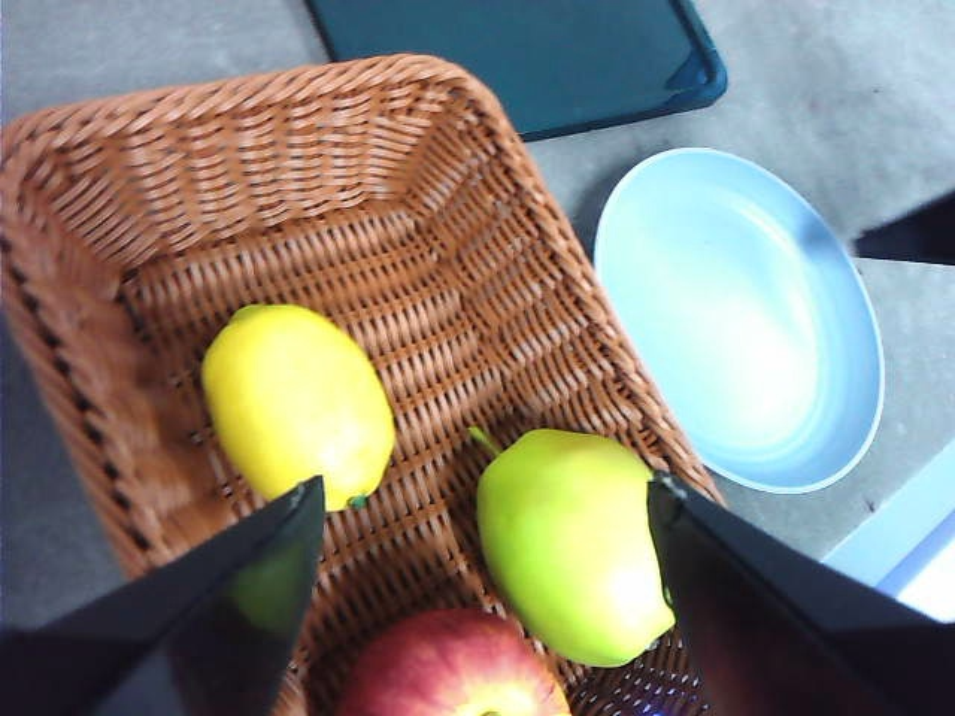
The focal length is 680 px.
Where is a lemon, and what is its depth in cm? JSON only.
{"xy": [296, 404], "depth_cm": 21.8}
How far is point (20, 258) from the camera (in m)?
0.20
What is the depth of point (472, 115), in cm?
29.4
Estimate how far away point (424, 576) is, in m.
0.27
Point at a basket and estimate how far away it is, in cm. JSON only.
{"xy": [449, 196], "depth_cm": 31.3}
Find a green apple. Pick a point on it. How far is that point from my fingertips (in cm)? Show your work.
Where the fingertips would meet: pixel (488, 495), depth: about 13.3 cm
Green apple: pixel (570, 545), depth: about 23.4 cm
Ahead = object depth - fingertip depth = 23.4 - 13.3 = 10.1 cm
Right of the fingertips: about 2.8 cm
Down from the fingertips: about 3.7 cm
Distance = sqrt(ahead^2 + right^2 + down^2) = sqrt(10.1^2 + 2.8^2 + 3.7^2) = 11.1 cm
